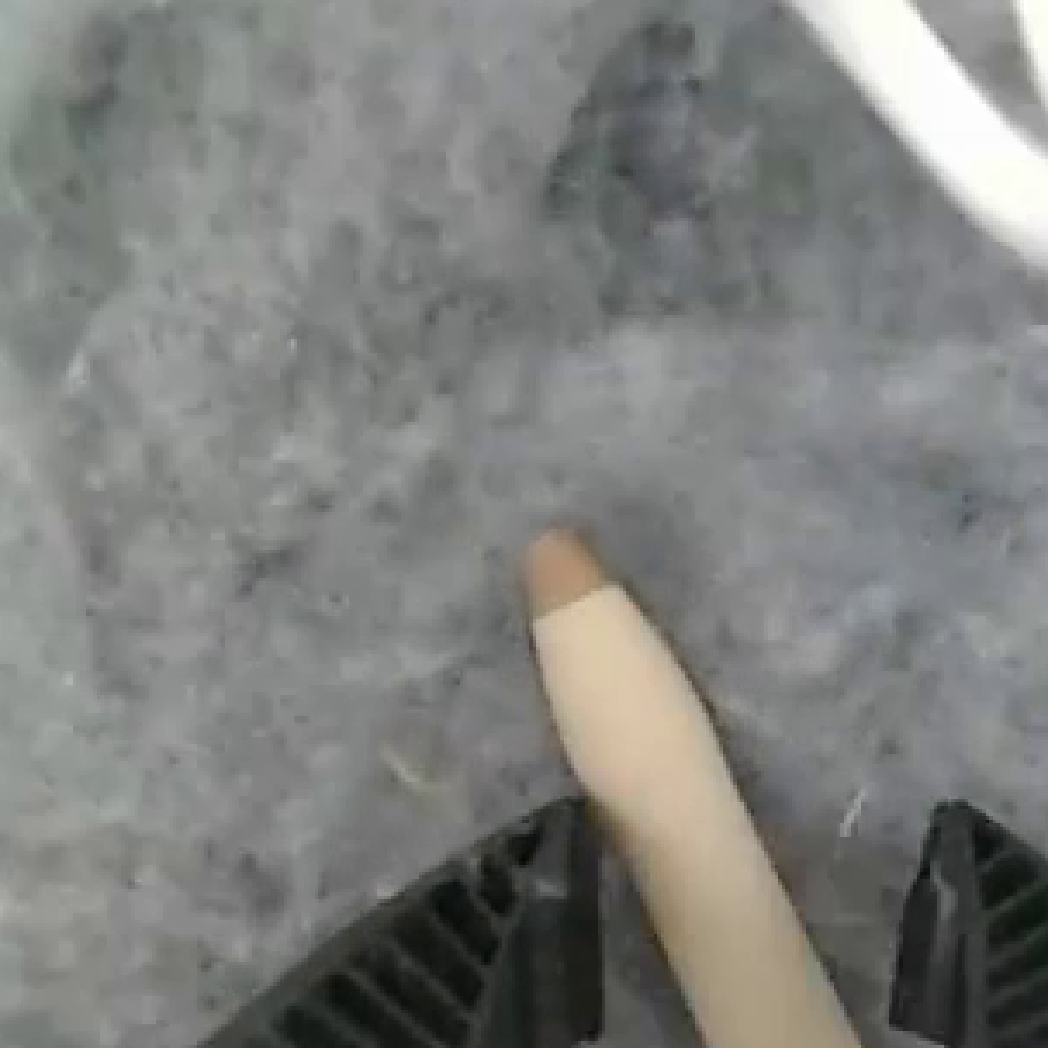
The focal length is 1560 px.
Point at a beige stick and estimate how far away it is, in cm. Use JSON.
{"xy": [669, 811], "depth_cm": 12.1}
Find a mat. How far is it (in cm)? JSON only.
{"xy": [39, 396], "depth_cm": 12.4}
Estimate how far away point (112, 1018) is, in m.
0.13
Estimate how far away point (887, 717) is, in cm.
12.5
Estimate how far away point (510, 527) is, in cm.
12.4
